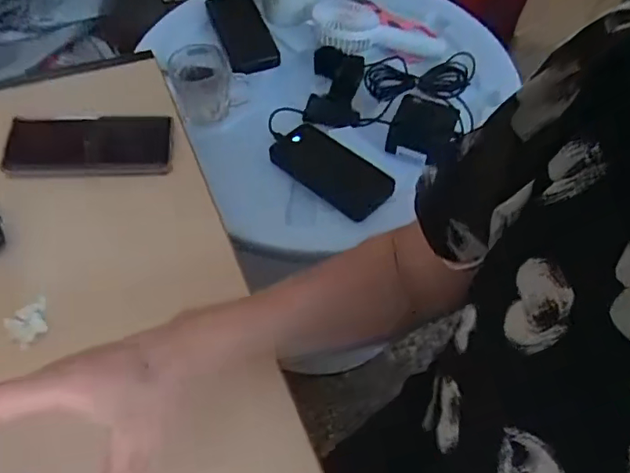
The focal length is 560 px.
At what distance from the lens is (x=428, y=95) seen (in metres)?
0.809

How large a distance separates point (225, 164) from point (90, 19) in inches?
24.66

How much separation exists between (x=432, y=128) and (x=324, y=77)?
213mm

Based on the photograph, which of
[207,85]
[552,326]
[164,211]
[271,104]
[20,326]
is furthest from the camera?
[271,104]

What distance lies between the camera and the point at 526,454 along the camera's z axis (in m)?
0.285

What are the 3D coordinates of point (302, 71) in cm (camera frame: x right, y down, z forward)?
(-1.9, -25.4, 85.5)

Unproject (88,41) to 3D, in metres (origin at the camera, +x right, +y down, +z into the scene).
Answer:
(-0.462, -0.398, 1.131)

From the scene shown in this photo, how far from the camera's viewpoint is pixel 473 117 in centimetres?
79.7

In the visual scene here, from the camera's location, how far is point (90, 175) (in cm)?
56.7

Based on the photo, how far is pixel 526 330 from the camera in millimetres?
306

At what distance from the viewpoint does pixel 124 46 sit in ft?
3.896

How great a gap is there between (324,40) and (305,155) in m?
0.237

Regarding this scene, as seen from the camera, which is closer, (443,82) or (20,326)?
(20,326)

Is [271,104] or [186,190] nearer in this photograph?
[186,190]

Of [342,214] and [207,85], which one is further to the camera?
[207,85]

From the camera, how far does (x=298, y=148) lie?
723 mm

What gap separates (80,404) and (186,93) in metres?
0.516

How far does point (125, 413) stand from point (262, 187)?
0.414 m

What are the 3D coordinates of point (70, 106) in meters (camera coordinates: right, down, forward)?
(-0.274, -0.146, 0.622)

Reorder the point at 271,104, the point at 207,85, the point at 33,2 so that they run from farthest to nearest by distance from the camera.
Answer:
the point at 33,2 → the point at 271,104 → the point at 207,85

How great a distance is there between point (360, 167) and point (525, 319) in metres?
0.432

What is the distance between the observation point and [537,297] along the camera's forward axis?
0.996ft

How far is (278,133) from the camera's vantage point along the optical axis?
2.453 feet
